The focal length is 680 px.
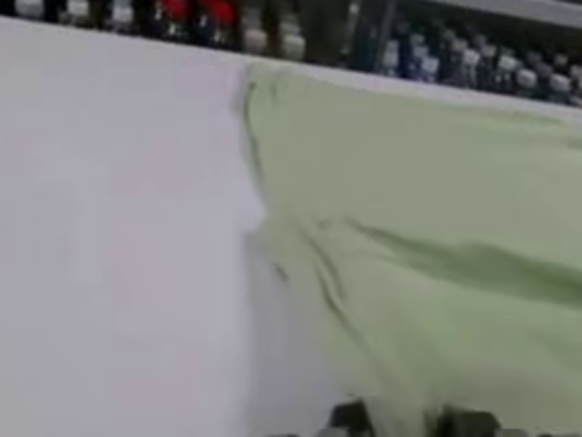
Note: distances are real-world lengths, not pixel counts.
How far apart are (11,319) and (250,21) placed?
3.529 feet

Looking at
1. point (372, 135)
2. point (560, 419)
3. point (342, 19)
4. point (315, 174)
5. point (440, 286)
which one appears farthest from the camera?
point (342, 19)

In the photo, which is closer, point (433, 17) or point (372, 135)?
point (372, 135)

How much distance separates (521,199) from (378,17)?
2.579ft

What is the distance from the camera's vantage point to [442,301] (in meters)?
0.292

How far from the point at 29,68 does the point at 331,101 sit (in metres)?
0.179

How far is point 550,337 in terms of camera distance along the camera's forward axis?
0.282m

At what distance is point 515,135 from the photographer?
449mm

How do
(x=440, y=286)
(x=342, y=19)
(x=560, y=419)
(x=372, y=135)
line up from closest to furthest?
(x=560, y=419), (x=440, y=286), (x=372, y=135), (x=342, y=19)

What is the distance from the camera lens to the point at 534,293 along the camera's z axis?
31.1cm

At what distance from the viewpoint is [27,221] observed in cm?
29.4

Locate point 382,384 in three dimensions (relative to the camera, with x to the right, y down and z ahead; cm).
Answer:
(3.6, 6.4, 25.3)

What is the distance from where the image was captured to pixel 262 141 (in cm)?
38.5

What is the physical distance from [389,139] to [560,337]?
17.6cm

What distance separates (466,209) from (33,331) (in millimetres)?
225

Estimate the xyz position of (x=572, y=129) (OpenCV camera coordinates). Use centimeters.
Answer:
(20.7, -6.5, 47.7)

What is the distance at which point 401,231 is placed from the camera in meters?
0.327

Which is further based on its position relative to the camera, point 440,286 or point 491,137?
point 491,137

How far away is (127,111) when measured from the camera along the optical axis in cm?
39.0

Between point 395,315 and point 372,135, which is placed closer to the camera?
point 395,315

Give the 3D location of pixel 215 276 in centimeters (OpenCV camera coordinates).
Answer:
(-3.0, 2.4, 28.4)

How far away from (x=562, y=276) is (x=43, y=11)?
1.088 meters

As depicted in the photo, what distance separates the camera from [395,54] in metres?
1.266
